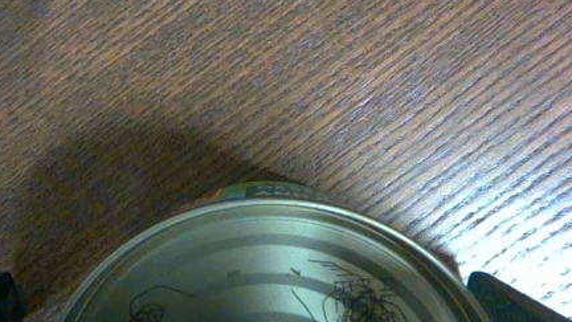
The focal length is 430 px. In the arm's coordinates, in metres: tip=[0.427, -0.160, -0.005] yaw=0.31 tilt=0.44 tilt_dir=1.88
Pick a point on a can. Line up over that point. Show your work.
Can: at (268, 285)
Going straight down, the gripper lands at: (241, 295)
Error right in the picture ~ 0.004 m
Error up in the picture ~ 0.010 m
Picture right, in the arm's axes = (cos(yaw), sin(yaw)) = (cos(0.31), sin(0.31)) = (0.952, 0.305)
Picture up, in the arm's axes = (-sin(yaw), cos(yaw)) = (-0.305, 0.952)
Move = error right * picture right + error up * picture up = 0.004 * (0.952, 0.305) + 0.010 * (-0.305, 0.952) = (0.001, 0.011) m
Goal = tip + move = (0.427, -0.160) + (0.001, 0.011) = (0.428, -0.149) m
Distance to move = sqrt(0.001**2 + 0.011**2) = 0.011 m
Lined up before the move (within 0.02 m)? 0.011 < 0.02, so yes
